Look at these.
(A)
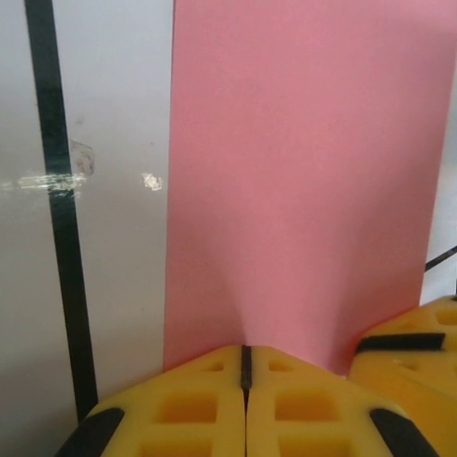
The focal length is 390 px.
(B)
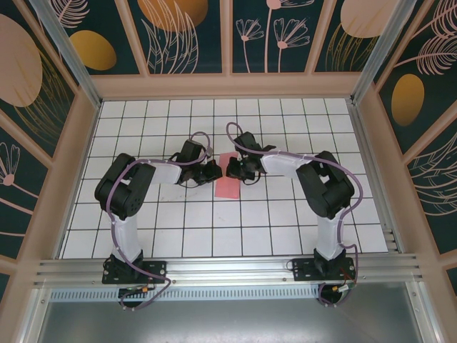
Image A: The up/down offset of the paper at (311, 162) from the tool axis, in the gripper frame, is 0.040m up.
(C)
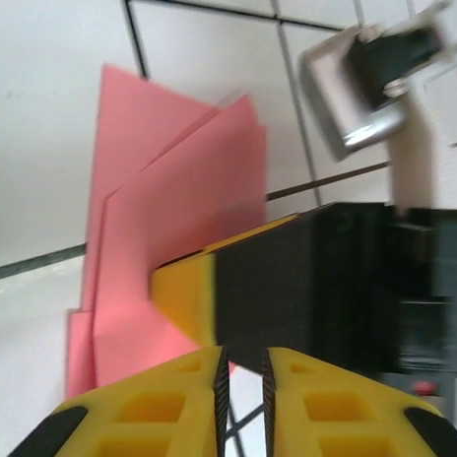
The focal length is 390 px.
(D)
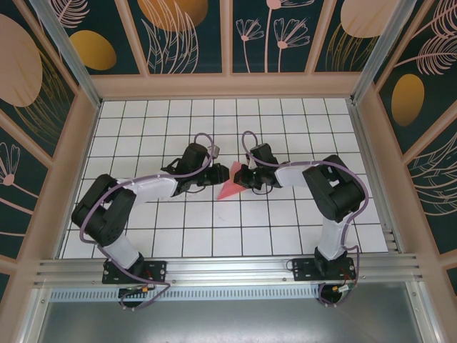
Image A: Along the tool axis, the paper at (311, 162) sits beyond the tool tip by 0.035m.
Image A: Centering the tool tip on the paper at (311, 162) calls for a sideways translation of 0.018m to the right.
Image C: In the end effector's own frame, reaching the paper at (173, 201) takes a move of 0.031m to the left, 0.005m up and 0.088m forward.
